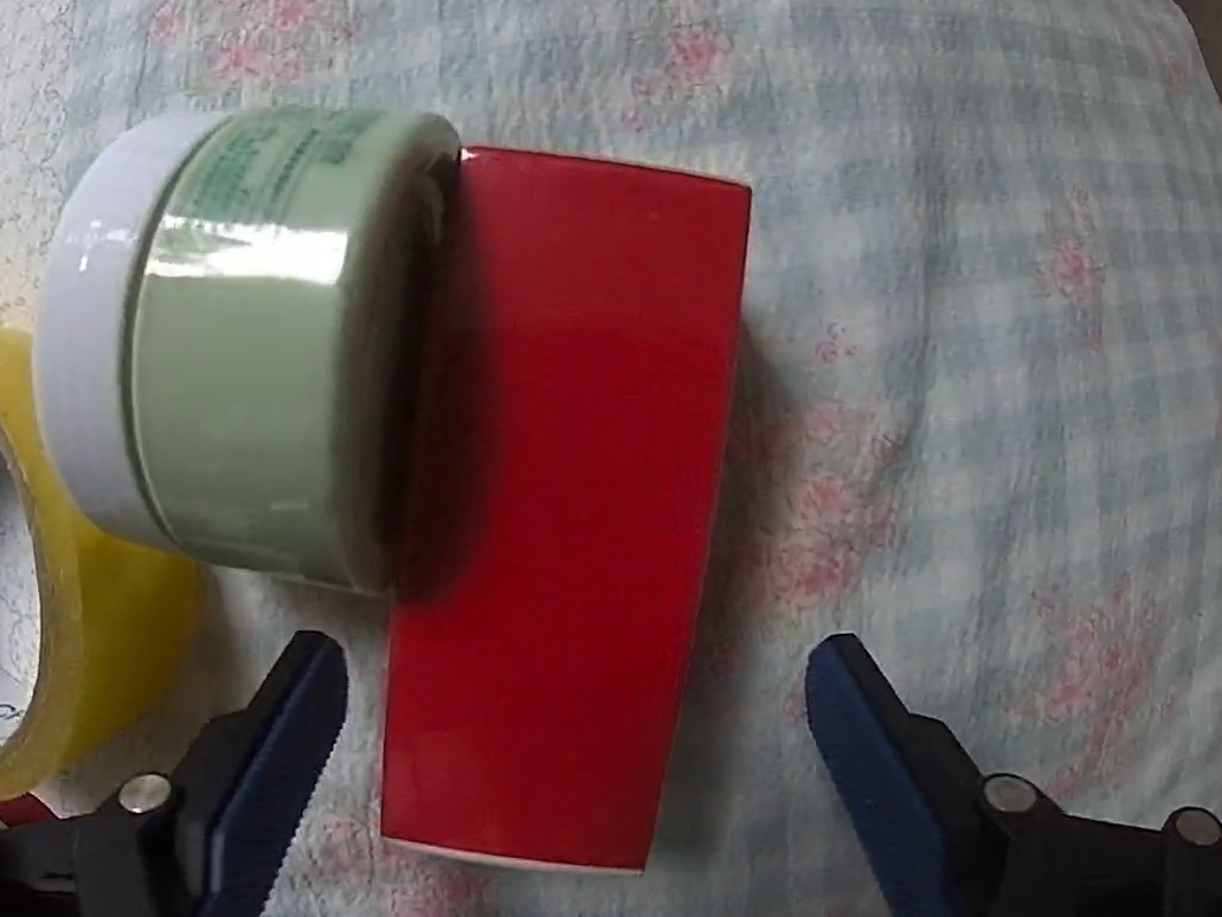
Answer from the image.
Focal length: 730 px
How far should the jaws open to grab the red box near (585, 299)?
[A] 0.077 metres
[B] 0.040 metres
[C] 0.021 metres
B

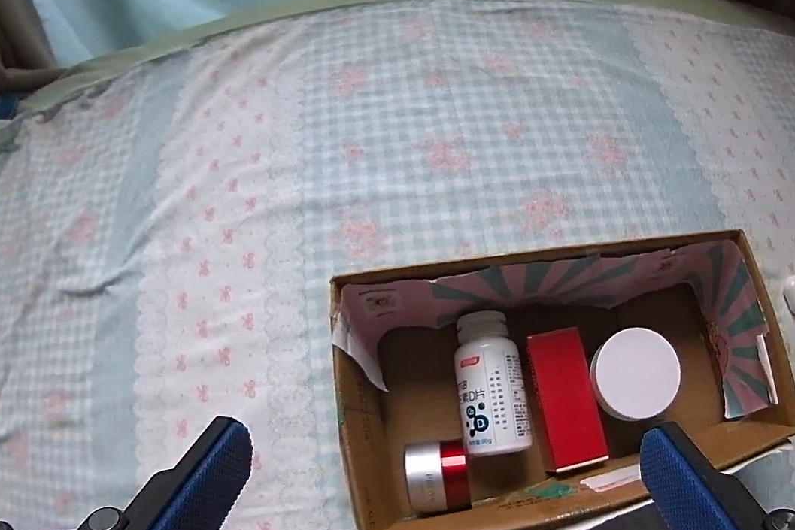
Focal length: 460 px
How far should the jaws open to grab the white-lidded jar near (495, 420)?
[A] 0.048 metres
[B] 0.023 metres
A

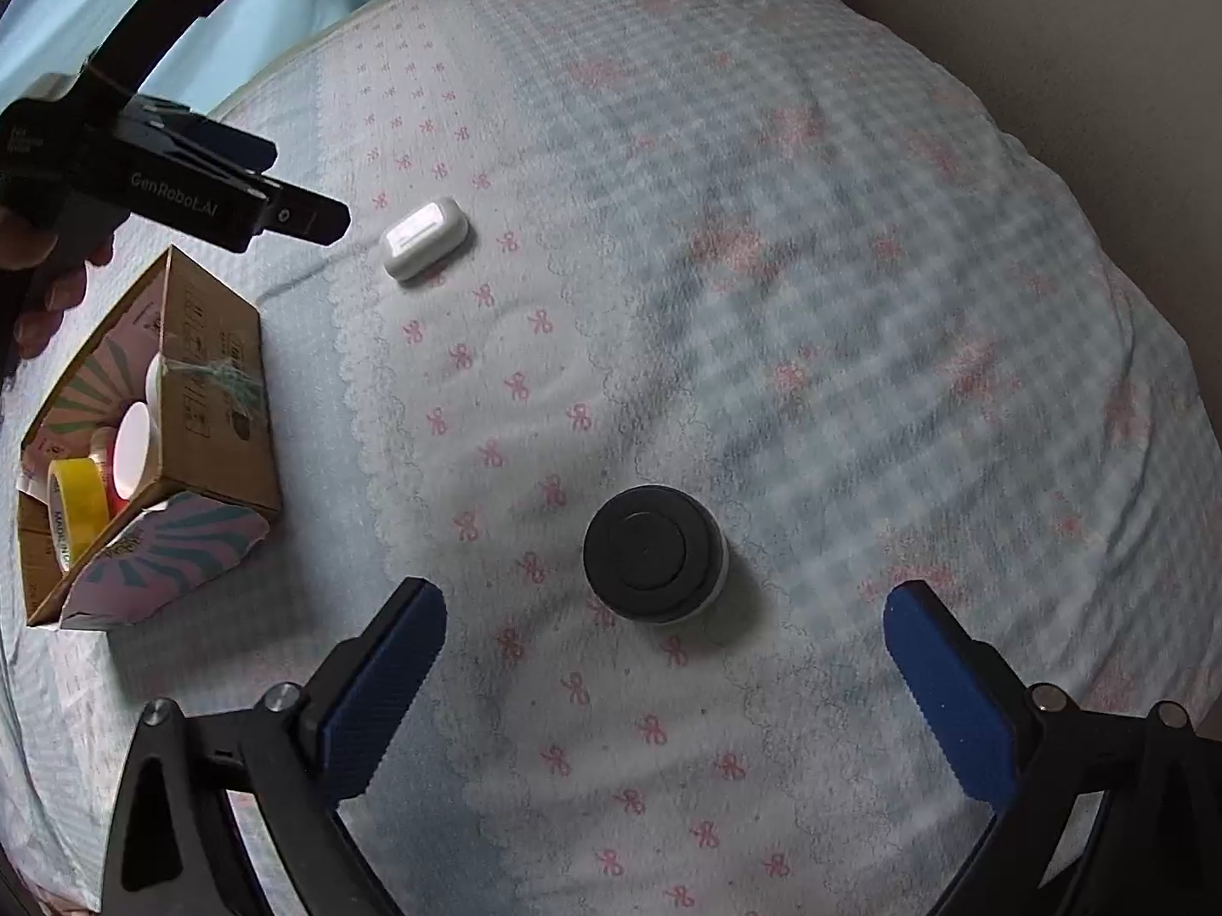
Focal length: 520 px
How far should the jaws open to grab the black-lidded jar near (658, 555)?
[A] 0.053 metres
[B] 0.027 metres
A

